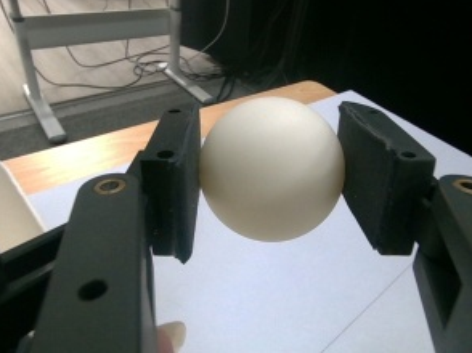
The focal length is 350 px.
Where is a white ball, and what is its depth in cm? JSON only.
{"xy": [272, 156], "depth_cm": 10.1}
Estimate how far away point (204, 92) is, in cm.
202.8
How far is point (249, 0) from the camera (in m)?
1.801
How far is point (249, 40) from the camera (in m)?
1.926
